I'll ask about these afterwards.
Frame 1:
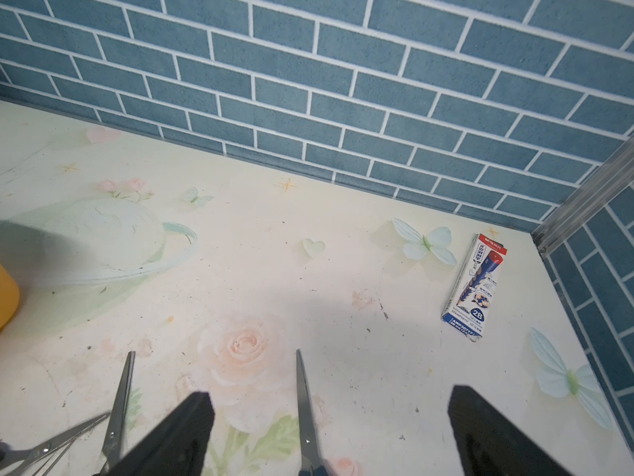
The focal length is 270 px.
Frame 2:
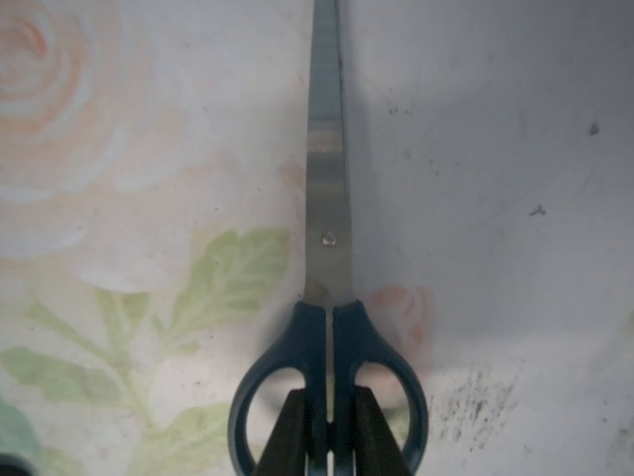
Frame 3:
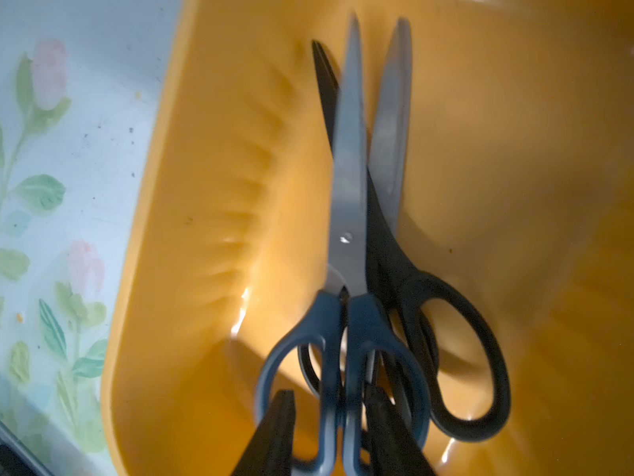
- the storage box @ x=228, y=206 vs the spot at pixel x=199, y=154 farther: the storage box @ x=228, y=206
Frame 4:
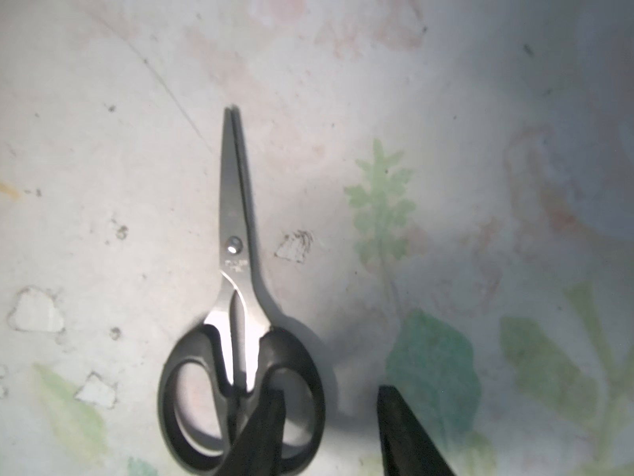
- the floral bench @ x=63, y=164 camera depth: 9.6 cm
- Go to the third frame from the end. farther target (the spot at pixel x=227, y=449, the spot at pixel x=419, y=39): the spot at pixel x=227, y=449
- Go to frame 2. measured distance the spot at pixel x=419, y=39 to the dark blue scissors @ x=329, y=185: 5.3 cm
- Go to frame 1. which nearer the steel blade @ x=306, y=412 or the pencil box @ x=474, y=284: the steel blade
